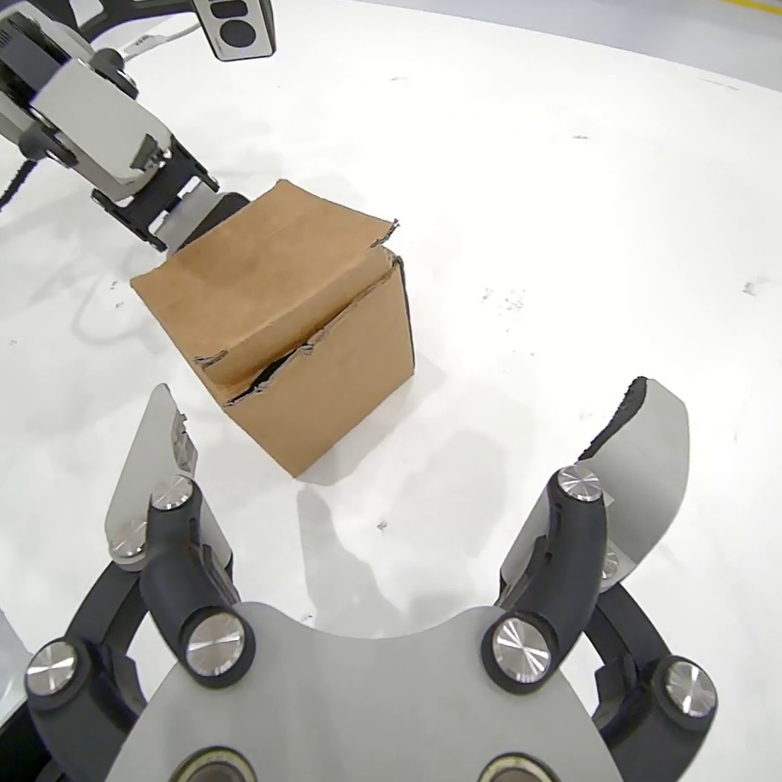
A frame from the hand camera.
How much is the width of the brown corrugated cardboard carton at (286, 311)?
The span of the brown corrugated cardboard carton at (286, 311) from edge to edge is 0.075 m.

